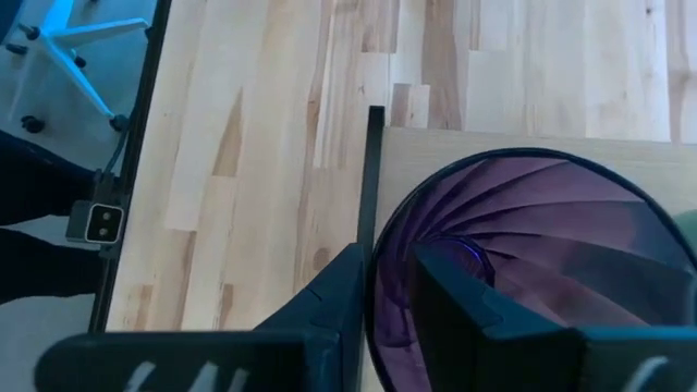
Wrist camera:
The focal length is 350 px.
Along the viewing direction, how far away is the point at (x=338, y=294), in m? 0.070
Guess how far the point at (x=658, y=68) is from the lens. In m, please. 0.403
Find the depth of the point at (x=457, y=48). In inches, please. 17.1
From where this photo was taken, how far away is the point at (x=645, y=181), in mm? 246
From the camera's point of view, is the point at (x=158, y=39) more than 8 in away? yes
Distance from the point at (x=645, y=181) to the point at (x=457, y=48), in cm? 26.7
